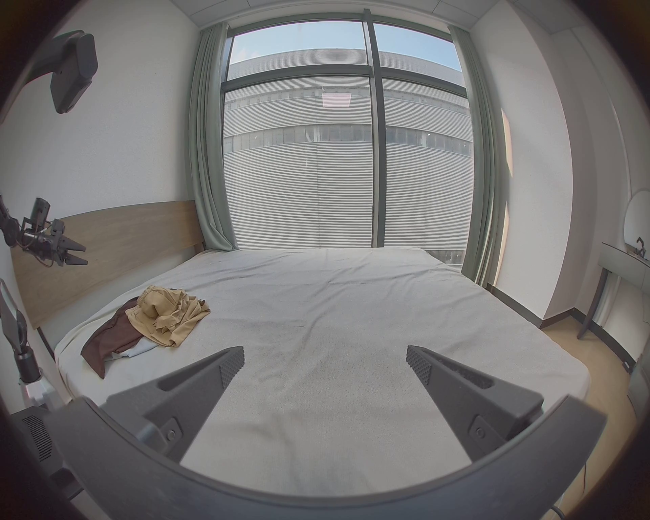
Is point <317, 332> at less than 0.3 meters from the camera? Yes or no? No
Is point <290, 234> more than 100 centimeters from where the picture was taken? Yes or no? Yes
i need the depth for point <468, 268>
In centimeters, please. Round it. 140 centimeters
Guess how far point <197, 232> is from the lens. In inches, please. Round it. 53 inches
